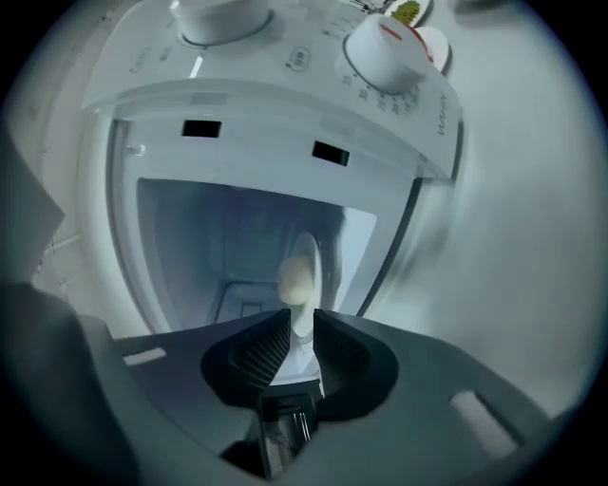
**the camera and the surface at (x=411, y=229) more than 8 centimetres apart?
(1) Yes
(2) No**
1

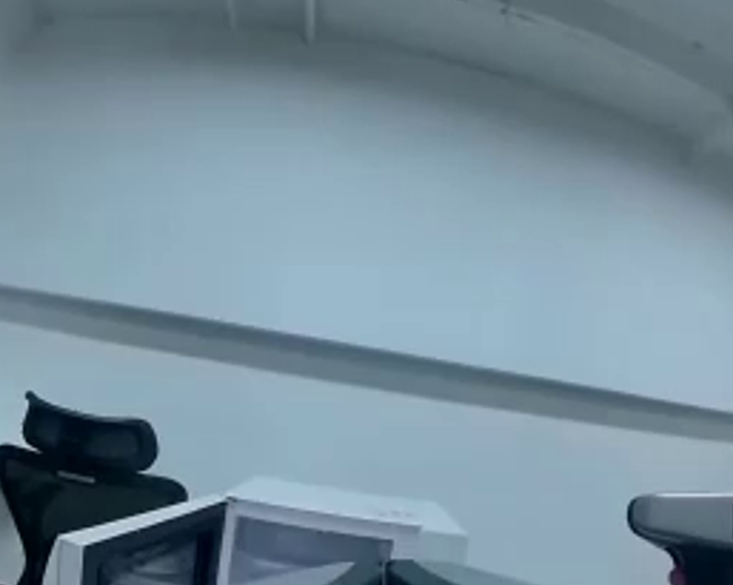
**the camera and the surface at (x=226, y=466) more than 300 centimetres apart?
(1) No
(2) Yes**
1

